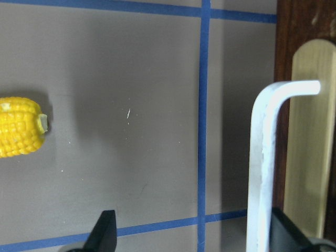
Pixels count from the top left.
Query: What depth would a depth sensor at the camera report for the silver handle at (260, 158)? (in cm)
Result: 12.5 cm.
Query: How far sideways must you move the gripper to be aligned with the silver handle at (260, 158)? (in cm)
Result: 3.5 cm right.
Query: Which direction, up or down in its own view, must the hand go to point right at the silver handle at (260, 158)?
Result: Up.
